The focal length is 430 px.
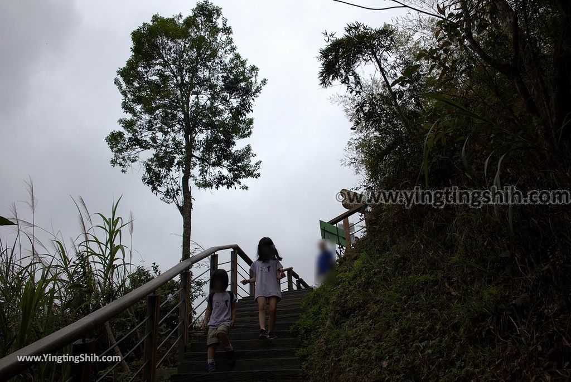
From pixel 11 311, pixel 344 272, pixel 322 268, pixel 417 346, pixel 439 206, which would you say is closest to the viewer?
pixel 11 311

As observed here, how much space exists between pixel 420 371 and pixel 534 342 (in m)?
0.77

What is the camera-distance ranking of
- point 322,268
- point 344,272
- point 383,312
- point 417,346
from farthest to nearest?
point 322,268
point 344,272
point 383,312
point 417,346

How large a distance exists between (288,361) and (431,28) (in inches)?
240

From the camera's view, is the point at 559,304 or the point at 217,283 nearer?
the point at 559,304

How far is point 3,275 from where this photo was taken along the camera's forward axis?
2801 millimetres

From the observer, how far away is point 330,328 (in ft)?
14.6

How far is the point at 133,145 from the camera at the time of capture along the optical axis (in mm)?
11266

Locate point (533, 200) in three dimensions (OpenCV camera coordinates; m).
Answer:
(1.85, 0.07, 3.16)

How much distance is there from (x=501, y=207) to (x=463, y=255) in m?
0.57

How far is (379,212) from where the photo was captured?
638 cm

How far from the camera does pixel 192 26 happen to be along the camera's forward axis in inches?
480

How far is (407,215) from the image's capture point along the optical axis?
546 centimetres

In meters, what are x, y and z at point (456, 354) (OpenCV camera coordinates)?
(1.16, 1.11, 2.88)

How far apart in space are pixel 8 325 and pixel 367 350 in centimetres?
262

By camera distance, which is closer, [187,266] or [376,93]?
[187,266]

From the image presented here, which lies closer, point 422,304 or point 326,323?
point 422,304

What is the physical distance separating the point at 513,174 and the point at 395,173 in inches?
91.9

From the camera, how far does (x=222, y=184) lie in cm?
1171

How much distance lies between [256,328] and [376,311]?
6.42 ft

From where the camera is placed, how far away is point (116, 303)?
92.9 inches

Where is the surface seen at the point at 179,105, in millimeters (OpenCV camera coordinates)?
(-2848, -2295, 11406)

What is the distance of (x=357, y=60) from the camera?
21.5ft
